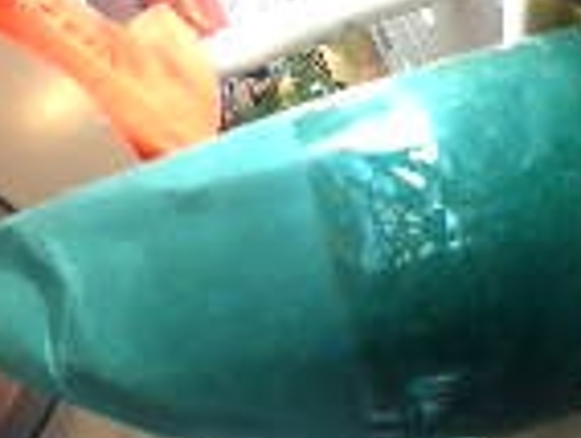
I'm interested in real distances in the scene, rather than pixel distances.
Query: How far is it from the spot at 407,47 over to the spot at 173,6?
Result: 366.8 centimetres
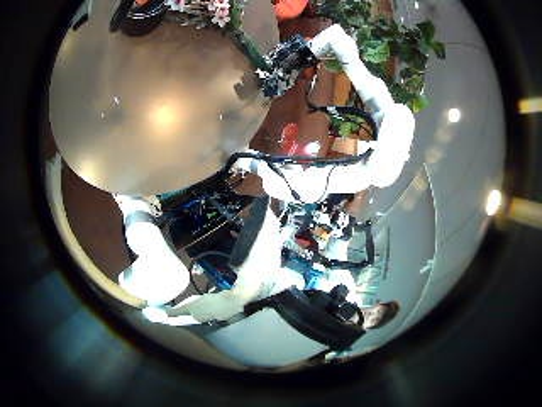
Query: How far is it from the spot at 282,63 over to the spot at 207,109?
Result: 29.2 centimetres
